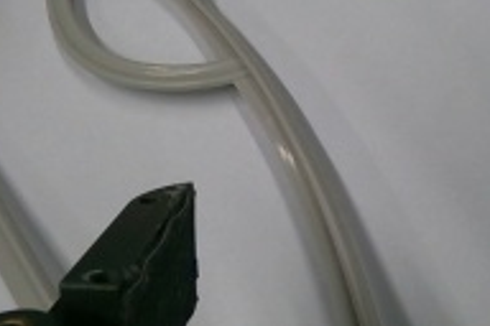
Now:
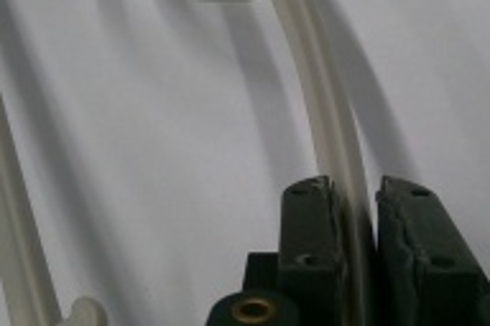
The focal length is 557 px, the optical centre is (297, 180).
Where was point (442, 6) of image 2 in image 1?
[344, 17]
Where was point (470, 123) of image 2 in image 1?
[386, 121]
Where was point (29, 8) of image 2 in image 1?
out of view
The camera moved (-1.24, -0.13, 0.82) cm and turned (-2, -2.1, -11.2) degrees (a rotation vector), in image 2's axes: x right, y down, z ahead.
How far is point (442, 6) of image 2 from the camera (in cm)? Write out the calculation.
Match in image 1: (344, 17)
Lens distortion: small
With the camera's turn undone = (344, 17) rotated by (2, 2.1, 11.2) degrees = (398, 9)
Shift in x = 398 - 442 = -44 px
Pixels from centre = 398 - 297 = 101 px
Depth = (focal length * move right - pixels from centre * move ahead) / shift = (557 * (-1.24) - 101 * 0.82) / (-44) = (-690.68 - 82.82) / (-44) = -773.5 / (-44) = 17.6 cm
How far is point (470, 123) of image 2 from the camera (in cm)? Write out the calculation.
Match in image 1: (386, 121)
Lens distortion: small
With the camera's turn undone = (386, 121) rotated by (2, 2.1, 11.2) degrees = (419, 122)
Shift in x = 419 - 470 = -51 px
Pixels from centre = 419 - 297 = 122 px
Depth = (focal length * move right - pixels from centre * move ahead) / shift = (557 * (-1.24) - 122 * 0.82) / (-51) = (-690.68 - 100.04) / (-51) = -790.72 / (-51) = 15.5 cm
